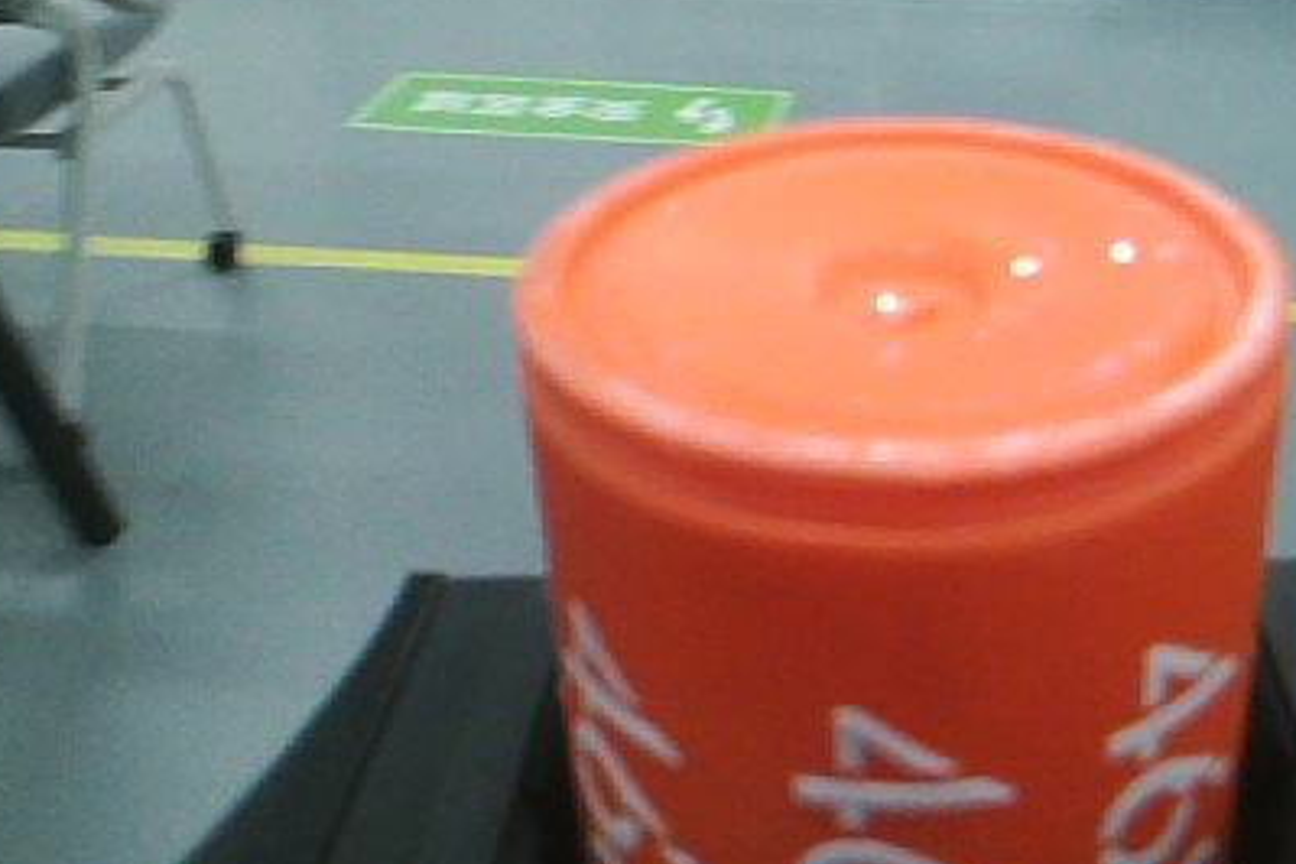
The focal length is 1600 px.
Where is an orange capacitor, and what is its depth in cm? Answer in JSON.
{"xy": [904, 579], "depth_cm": 7.6}
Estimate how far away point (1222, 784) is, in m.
0.090
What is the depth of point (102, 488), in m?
1.730
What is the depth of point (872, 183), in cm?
10.1
